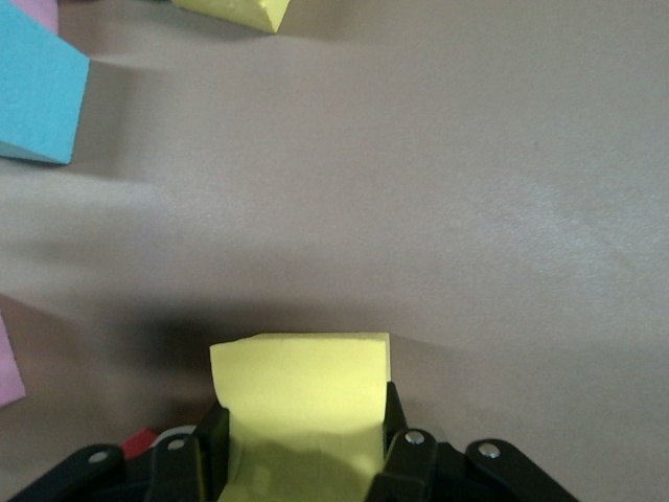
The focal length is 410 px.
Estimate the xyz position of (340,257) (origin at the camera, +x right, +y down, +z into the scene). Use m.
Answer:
(0.002, 0.002, 0.188)

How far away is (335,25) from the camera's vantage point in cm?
20.0

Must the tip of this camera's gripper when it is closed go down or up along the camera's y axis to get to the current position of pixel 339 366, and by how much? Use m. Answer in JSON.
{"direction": "up", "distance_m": 0.025}

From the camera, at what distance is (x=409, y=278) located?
184 mm

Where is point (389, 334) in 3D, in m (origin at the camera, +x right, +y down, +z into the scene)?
(0.024, 0.037, 0.183)

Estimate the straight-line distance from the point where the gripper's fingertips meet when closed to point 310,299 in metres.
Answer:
0.045

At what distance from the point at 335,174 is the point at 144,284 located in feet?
0.361

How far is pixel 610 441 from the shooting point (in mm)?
168

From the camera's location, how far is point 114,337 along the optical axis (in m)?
0.203

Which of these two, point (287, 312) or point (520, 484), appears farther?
point (287, 312)

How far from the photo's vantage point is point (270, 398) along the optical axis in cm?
12.7

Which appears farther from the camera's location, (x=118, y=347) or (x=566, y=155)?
(x=118, y=347)

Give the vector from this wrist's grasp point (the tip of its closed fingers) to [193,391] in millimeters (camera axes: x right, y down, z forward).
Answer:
(-58, 7, 30)

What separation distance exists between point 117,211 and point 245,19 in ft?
0.384

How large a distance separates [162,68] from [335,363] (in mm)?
182

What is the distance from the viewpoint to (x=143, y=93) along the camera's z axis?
212 mm

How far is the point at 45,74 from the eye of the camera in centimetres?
19.2

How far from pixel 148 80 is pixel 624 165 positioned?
23.5 cm

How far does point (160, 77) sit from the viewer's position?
212mm

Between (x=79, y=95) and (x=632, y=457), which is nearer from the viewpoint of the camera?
(x=632, y=457)

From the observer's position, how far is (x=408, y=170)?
188 mm

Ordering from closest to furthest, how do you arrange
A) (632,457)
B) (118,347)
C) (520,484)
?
(520,484) < (632,457) < (118,347)

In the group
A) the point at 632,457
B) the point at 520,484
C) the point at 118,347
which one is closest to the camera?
the point at 520,484

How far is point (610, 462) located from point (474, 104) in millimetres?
166

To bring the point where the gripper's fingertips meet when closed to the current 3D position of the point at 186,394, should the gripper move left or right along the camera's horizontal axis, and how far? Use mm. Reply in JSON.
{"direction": "left", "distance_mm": 62}

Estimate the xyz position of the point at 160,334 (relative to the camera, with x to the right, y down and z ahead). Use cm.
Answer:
(-8.7, 4.0, 19.9)

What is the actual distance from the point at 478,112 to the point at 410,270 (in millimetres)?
80
